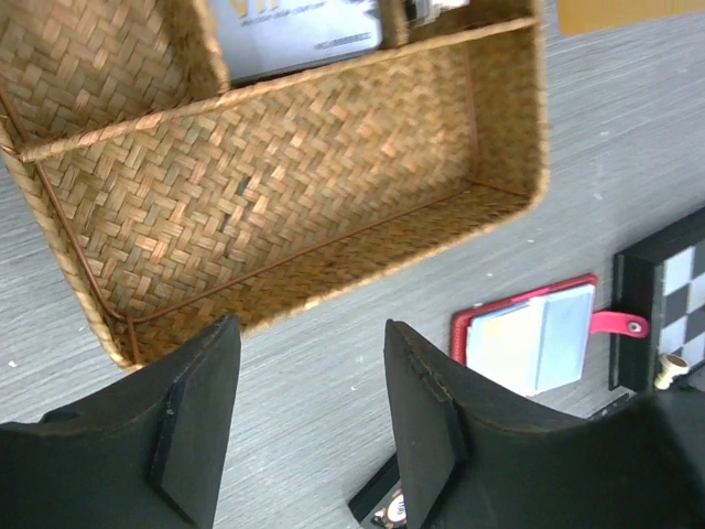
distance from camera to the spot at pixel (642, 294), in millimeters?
approx. 439 mm
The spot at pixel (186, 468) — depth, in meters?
approx. 0.09 m
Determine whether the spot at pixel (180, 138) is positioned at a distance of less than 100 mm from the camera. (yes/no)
no
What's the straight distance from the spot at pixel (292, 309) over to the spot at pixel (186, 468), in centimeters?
approx. 14 cm
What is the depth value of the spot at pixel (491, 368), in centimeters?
approx. 40 cm
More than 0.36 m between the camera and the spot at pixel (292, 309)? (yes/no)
no
